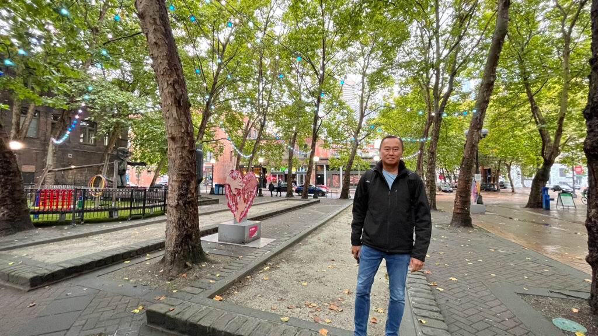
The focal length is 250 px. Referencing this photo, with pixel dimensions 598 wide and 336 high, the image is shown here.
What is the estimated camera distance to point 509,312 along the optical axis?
2.97 meters

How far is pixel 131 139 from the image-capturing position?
64.2ft

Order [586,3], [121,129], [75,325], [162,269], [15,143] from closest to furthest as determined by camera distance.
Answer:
[75,325]
[162,269]
[15,143]
[586,3]
[121,129]

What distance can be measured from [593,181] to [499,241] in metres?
4.51

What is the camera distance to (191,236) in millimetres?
4227

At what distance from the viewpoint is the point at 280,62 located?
672 inches

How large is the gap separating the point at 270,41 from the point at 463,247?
14.9m

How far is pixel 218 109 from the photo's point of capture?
1973cm

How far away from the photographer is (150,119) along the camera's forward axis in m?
14.2

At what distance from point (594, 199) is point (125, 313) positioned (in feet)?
18.7

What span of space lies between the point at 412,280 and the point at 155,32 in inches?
214

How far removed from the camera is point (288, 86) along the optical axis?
60.7ft

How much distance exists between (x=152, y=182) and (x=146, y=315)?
783 inches

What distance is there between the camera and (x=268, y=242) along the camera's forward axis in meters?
6.02

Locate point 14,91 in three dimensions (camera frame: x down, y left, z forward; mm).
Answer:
(-2074, 7689, 6727)

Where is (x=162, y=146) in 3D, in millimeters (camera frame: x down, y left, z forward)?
(-1290, 8067, 14672)

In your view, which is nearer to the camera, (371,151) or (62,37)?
(62,37)

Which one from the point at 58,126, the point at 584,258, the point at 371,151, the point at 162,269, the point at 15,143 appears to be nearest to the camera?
the point at 162,269

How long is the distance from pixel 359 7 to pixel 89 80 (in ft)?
39.7

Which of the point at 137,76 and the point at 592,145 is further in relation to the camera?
the point at 137,76

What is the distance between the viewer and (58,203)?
7.62 m

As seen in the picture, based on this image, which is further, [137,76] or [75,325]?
[137,76]

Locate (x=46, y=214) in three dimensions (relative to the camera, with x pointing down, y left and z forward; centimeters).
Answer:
(141, 757, 747)
